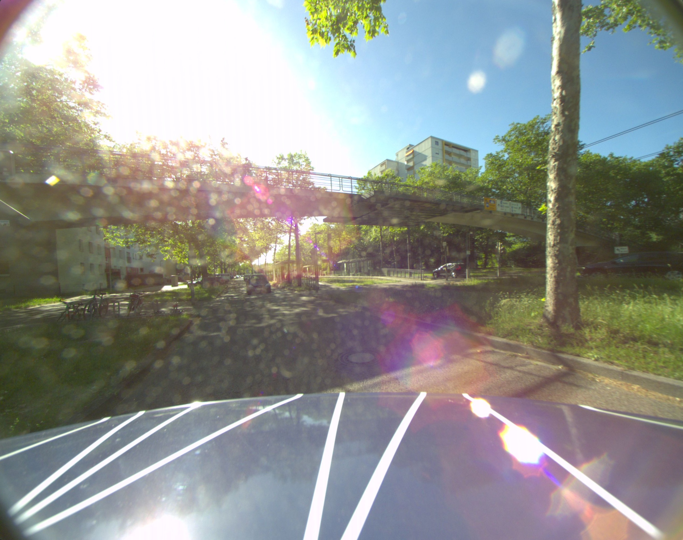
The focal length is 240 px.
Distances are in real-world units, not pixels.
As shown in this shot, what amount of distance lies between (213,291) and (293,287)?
7.23 m

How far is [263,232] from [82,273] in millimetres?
22053

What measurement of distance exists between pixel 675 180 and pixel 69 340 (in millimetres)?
49111

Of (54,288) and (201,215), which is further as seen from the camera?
(54,288)

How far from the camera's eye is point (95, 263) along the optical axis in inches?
1235

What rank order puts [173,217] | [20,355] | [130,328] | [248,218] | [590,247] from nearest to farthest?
[20,355] → [130,328] → [173,217] → [248,218] → [590,247]

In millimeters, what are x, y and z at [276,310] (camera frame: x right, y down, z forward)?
(-2933, 1685, 10619)

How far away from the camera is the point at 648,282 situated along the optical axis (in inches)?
415

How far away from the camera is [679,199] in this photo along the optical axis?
27.7m

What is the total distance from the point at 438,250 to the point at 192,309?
45.4 m

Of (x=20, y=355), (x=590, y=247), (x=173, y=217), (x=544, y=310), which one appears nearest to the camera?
(x=544, y=310)

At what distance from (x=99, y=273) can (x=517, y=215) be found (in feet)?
163

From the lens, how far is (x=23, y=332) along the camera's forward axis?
715 centimetres

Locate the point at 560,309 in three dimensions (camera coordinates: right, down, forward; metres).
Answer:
(3.60, 0.61, 3.97)

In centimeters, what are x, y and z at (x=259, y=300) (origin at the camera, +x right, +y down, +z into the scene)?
(-521, 175, 1509)

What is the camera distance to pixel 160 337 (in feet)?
20.5

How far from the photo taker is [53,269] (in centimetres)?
2369

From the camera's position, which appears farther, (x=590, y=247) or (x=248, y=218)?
(x=590, y=247)

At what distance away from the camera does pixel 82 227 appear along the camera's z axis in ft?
32.2

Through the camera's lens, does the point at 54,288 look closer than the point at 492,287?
No

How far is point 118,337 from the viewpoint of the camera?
6276 millimetres

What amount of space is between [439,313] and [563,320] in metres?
3.01

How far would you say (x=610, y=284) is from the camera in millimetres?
10090
